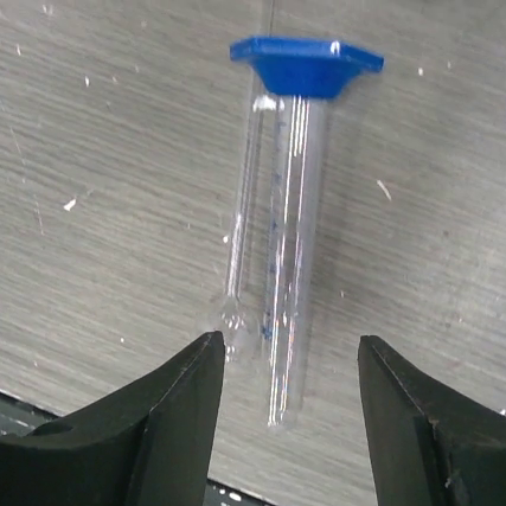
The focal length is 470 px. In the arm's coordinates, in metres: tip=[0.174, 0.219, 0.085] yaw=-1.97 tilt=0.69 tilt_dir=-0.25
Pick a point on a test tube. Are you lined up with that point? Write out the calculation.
Test tube: pixel (305, 71)
Where the gripper would land if lowered vertically: (312, 296)
Error right in the picture: about 0.001 m
Error up in the picture: about 0.090 m
Picture right, in the arm's axes = (cos(yaw), sin(yaw)) = (cos(-1.97), sin(-1.97)) = (-0.389, -0.921)
Picture up, in the arm's axes = (-sin(yaw), cos(yaw)) = (0.921, -0.389)
Move = error right * picture right + error up * picture up = 0.001 * (-0.389, -0.921) + 0.090 * (0.921, -0.389) = (0.083, -0.036) m
New position = tip + move = (0.174, 0.219) + (0.083, -0.036) = (0.257, 0.183) m
Distance to move = sqrt(0.083^2 + (-0.036)^2) = 0.090 m
Lined up (within 0.02 m)? 0.090 >= 0.02, so no
